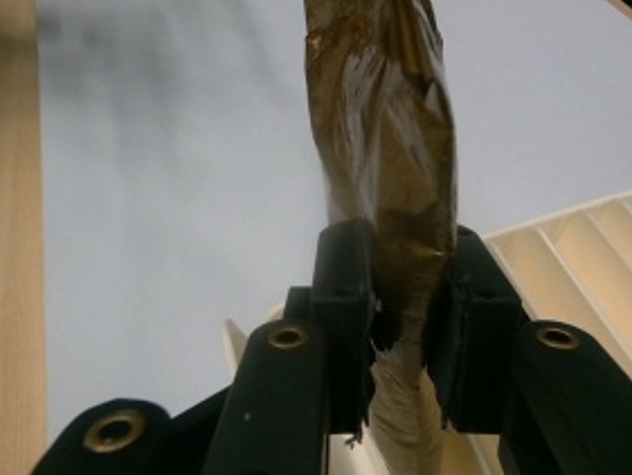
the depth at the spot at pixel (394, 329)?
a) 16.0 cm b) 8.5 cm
b)
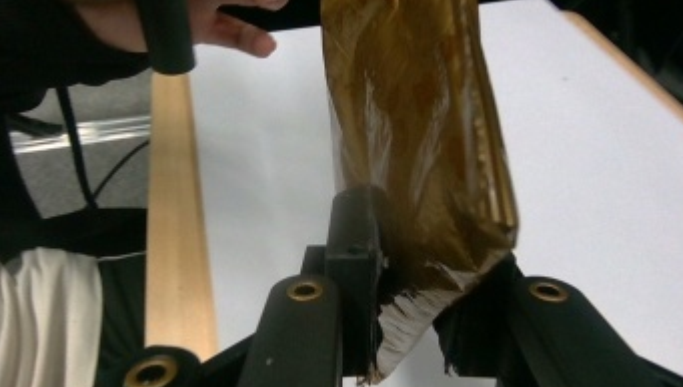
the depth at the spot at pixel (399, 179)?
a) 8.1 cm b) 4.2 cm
a)
